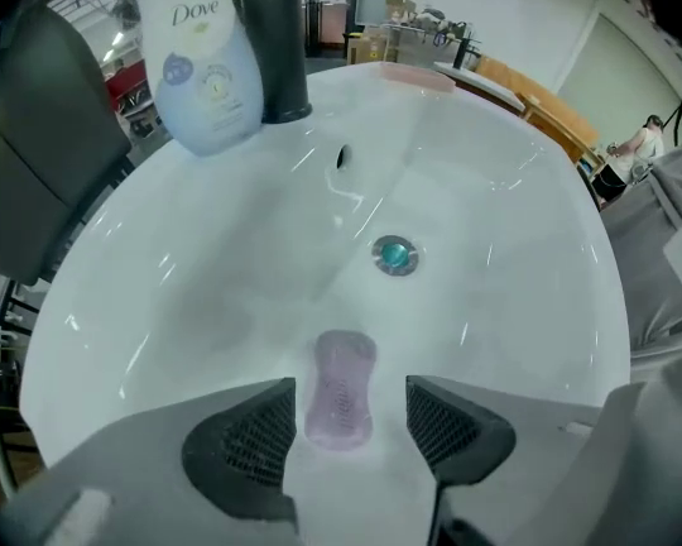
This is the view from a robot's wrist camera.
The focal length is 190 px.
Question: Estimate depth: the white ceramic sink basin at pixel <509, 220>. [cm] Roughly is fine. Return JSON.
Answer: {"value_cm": 23}

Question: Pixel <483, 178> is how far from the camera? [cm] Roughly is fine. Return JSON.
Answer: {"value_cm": 26}

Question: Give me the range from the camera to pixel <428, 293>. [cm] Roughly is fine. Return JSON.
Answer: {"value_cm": 20}

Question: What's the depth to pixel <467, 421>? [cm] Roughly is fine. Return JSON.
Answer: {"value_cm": 5}

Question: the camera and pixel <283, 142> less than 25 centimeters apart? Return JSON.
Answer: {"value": true}

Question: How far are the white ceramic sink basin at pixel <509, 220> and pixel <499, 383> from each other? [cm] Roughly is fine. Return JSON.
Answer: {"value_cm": 23}

